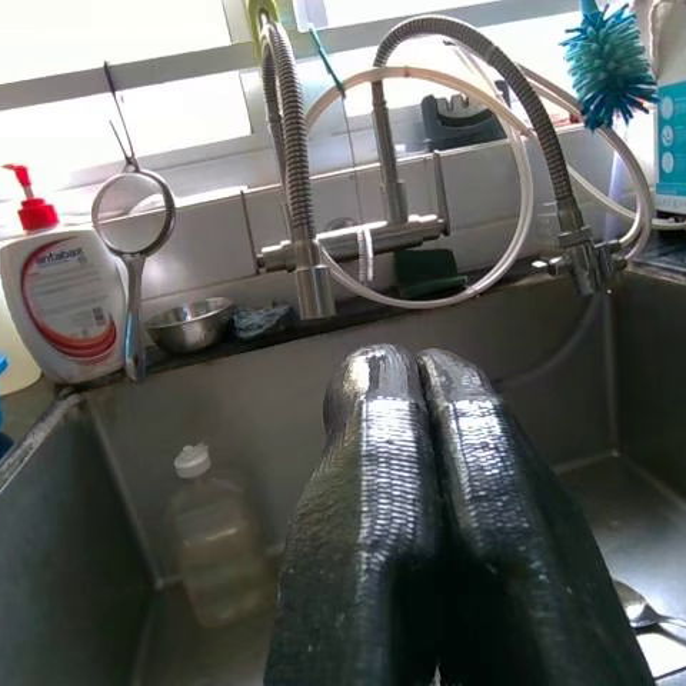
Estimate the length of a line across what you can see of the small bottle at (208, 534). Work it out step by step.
Actual size ≈ 7.4 cm
Endpoints: (174, 545), (257, 520)
Apparent size = sqrt((257 - 174)^2 + (545 - 520)^2) = 87 px
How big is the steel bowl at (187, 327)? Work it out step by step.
Actual size ≈ 7.5 cm
Endpoints: (153, 339), (232, 313)
Apparent size = sqrt((232 - 153)^2 + (339 - 313)^2) = 83 px
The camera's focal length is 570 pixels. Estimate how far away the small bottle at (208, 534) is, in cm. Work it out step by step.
Distance = focal length * actual size / apparent size = 570 * 7.4 / 87 = 48.5 cm
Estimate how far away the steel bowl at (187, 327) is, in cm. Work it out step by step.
Distance = focal length * actual size / apparent size = 570 * 7.5 / 83 = 51.5 cm
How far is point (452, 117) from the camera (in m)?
0.626
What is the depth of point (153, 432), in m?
0.539
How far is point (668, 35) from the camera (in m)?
0.506
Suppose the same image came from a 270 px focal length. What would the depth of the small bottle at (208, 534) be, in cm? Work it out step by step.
Distance = focal length * actual size / apparent size = 270 * 7.4 / 87 = 23.0 cm
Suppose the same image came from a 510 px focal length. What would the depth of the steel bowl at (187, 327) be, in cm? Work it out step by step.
Distance = focal length * actual size / apparent size = 510 * 7.5 / 83 = 46.1 cm
